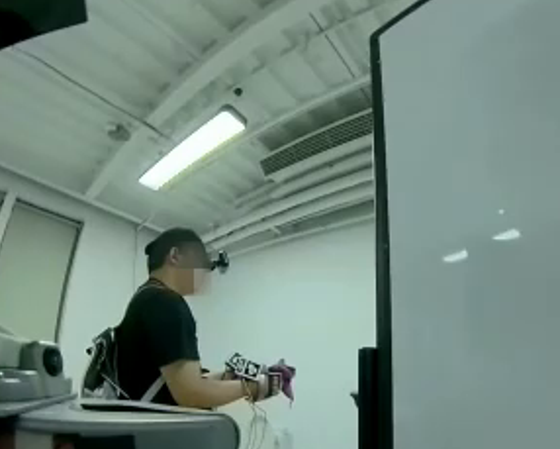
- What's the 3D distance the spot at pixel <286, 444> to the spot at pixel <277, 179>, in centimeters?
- ~220.4 centimeters
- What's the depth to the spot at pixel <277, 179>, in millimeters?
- ~2644 millimeters
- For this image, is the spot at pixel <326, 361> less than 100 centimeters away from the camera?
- no
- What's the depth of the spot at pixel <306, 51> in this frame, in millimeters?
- ~1801 millimeters
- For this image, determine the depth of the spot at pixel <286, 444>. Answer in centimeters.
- ~191.7 centimeters
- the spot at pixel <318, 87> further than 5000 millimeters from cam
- no
